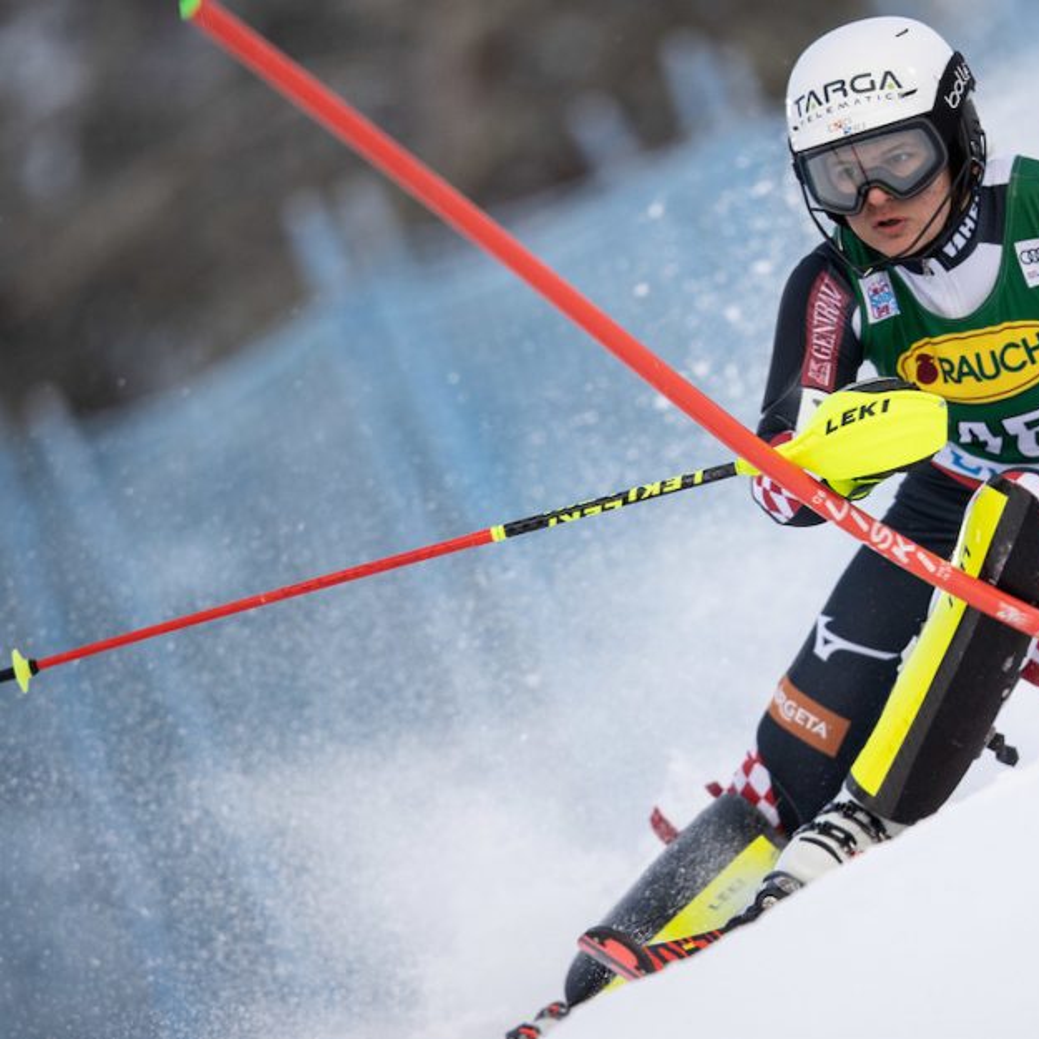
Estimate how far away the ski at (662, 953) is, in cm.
1993.9
